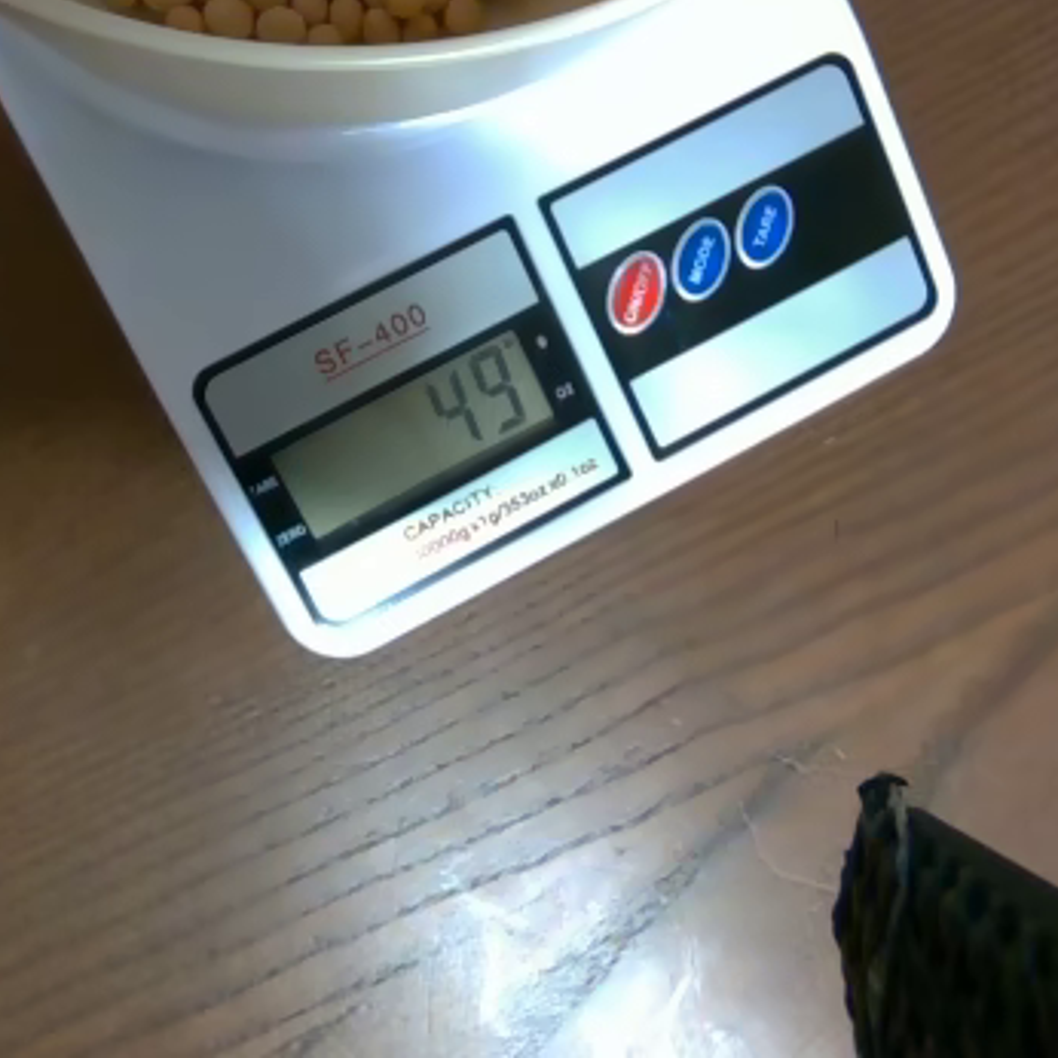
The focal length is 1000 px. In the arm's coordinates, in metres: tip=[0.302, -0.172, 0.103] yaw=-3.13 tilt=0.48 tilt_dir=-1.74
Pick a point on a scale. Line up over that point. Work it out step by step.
Scale: at (478, 322)
Spot straight below the gripper: (348, 681)
Error right in the image: about 0.022 m
Error up in the image: about 0.071 m
Image right, in the arm's axes = (cos(yaw), sin(yaw)) = (cos(-3.13), sin(-3.13)) = (-1.000, -0.012)
Image up, in the arm's axes = (-sin(yaw), cos(yaw)) = (0.012, -1.000)
Move = error right * image right + error up * image up = 0.022 * (-1.000, -0.012) + 0.071 * (0.012, -1.000) = (-0.021, -0.071) m
Goal = tip + move = (0.302, -0.172) + (-0.021, -0.071) = (0.281, -0.243) m
Distance to move = sqrt((-0.021)^2 + (-0.071)^2) = 0.074 m
Lined up before the move (within 0.02 m)? 0.074 >= 0.02, so no
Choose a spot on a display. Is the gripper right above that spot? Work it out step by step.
Display: at (472, 405)
Spot straight below the gripper: (348, 681)
Error right in the image: about 0.022 m
Error up in the image: about 0.056 m
Image right, in the arm's axes = (cos(yaw), sin(yaw)) = (cos(-3.13), sin(-3.13)) = (-1.000, -0.012)
Image up, in the arm's axes = (-sin(yaw), cos(yaw)) = (0.012, -1.000)
Move = error right * image right + error up * image up = 0.022 * (-1.000, -0.012) + 0.056 * (0.012, -1.000) = (-0.021, -0.056) m
Goal = tip + move = (0.302, -0.172) + (-0.021, -0.056) = (0.281, -0.228) m
Distance to move = sqrt((-0.021)^2 + (-0.056)^2) = 0.060 m
Lined up (within 0.02 m)? 0.060 >= 0.02, so no
